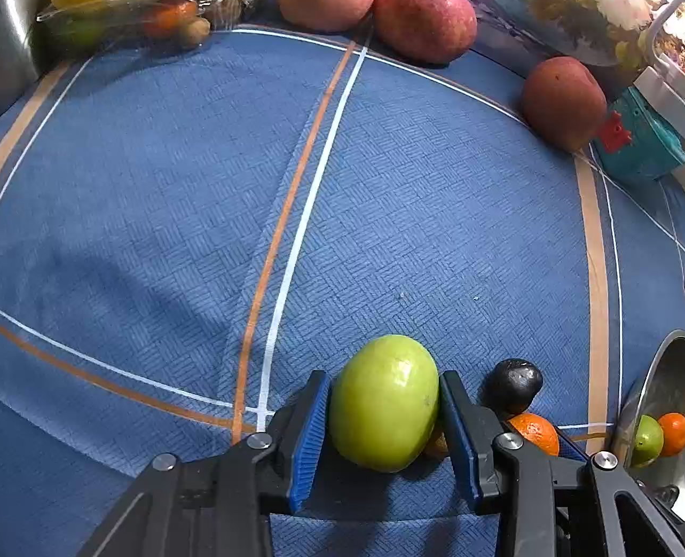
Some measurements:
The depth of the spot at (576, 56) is 200 millimetres.
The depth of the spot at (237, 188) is 144 millimetres.
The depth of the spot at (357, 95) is 176 millimetres.
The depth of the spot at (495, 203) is 176 millimetres.
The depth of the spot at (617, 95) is 215 millimetres.
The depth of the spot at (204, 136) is 148 millimetres.
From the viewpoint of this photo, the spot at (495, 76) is 227 millimetres away.
